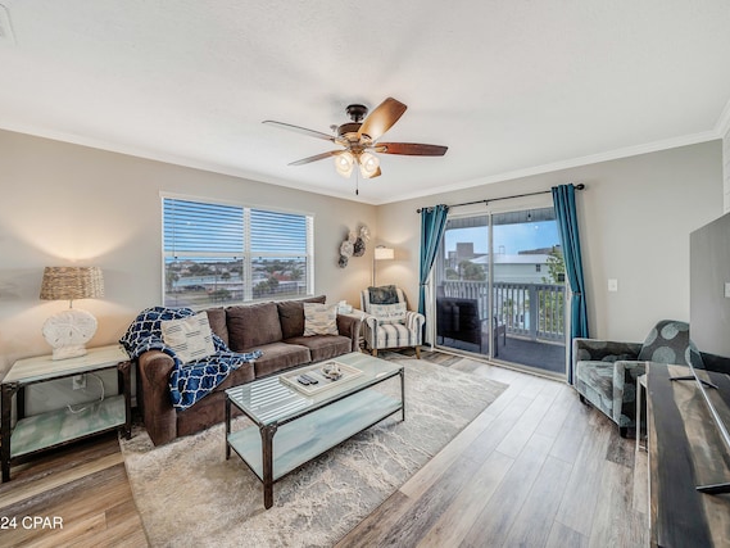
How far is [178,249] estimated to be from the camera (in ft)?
11.5

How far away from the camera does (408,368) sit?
393cm

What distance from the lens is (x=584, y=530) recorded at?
1533mm

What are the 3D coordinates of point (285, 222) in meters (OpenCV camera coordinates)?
(-1.10, -0.73, 4.39)

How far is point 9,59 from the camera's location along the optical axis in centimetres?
183

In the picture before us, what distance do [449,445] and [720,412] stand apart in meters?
1.61

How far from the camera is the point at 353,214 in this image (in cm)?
512

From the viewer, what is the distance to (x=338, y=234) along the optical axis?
492 cm

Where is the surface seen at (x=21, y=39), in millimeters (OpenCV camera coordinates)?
(-1758, -1207, 1672)

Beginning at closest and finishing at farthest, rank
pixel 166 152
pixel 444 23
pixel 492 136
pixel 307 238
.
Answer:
pixel 444 23
pixel 492 136
pixel 166 152
pixel 307 238

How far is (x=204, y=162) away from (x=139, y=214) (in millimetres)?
872

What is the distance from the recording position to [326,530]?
1.63 m

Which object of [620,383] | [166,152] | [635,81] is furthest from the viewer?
[166,152]

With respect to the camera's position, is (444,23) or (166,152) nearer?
(444,23)

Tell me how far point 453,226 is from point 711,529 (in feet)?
13.3

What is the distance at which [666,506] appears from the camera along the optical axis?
81cm

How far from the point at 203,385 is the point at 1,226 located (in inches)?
80.5

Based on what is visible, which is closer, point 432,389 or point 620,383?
point 620,383

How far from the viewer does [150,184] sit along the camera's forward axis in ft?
10.7

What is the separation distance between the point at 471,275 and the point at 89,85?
4.20 meters

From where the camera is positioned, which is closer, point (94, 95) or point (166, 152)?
point (94, 95)

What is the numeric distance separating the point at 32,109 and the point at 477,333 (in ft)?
16.3

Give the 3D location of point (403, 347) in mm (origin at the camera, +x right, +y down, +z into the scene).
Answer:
(587, 1078, 4474)
